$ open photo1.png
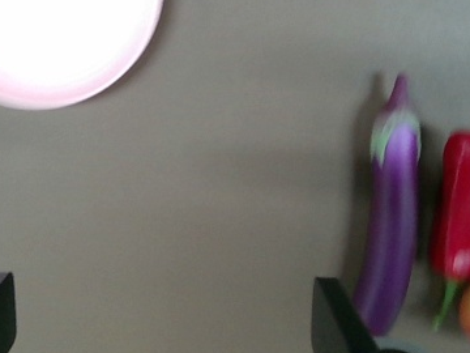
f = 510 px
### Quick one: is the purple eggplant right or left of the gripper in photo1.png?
right

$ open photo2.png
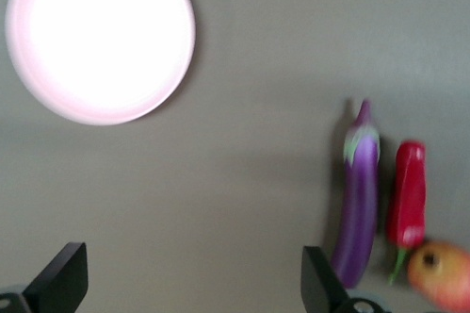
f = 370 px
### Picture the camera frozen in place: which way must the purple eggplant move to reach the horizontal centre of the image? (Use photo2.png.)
left

